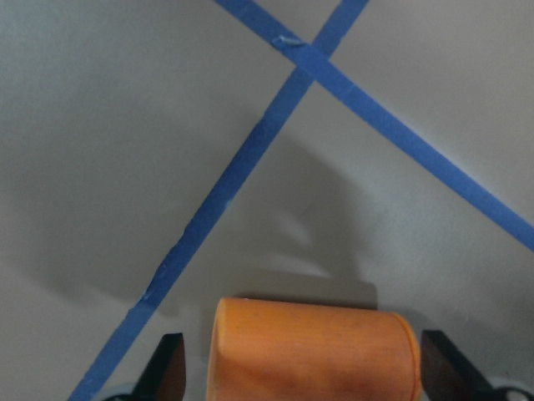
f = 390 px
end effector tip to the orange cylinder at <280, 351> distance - 1.7 centimetres.
